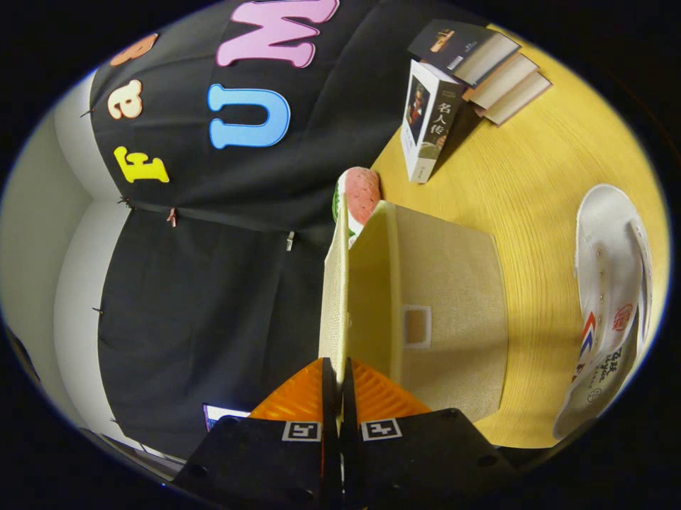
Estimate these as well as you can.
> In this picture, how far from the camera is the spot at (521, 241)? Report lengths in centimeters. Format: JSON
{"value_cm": 22.4}
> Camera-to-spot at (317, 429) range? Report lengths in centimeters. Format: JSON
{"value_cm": 5.9}
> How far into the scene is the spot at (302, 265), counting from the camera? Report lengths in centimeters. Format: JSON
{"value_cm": 115.1}
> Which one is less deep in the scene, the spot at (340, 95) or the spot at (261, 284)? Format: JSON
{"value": "spot at (340, 95)"}
